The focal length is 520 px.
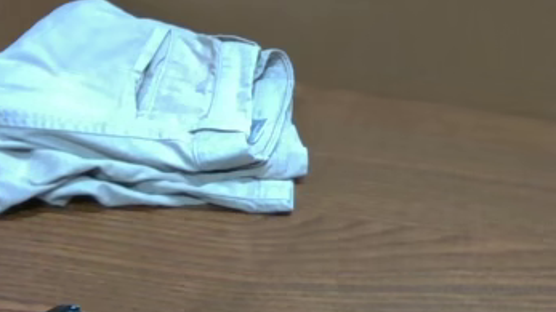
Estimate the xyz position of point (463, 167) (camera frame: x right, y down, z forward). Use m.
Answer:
(0.178, 0.011, 0.482)

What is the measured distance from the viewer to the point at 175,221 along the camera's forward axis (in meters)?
0.387

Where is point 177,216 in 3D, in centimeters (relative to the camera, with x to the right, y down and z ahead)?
(-7.2, 4.4, 39.1)

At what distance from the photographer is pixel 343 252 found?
0.368 metres

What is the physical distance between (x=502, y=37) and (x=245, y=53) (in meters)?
0.282

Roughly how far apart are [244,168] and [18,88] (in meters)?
0.212

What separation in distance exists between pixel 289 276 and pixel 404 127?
261 mm

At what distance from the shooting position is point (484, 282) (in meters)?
0.350

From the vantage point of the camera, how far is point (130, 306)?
1.045 feet

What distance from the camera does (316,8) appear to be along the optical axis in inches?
22.36

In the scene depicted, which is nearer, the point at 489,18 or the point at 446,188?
the point at 446,188

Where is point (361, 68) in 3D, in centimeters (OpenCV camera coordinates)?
(9.8, -10.3, 59.9)

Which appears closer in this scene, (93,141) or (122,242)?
(122,242)

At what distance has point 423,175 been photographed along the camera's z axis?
18.33 inches

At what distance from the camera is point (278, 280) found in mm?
342

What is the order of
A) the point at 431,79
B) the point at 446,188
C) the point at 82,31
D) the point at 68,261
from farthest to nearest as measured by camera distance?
the point at 431,79 → the point at 82,31 → the point at 446,188 → the point at 68,261

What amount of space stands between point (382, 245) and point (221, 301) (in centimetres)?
12.4

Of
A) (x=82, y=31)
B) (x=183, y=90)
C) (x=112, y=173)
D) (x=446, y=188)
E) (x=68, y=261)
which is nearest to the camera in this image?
(x=68, y=261)

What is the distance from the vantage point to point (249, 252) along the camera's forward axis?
0.363 m

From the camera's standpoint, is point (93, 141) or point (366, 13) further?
point (366, 13)

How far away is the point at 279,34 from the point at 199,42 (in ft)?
0.321

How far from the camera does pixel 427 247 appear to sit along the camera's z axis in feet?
1.242

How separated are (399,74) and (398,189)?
201mm
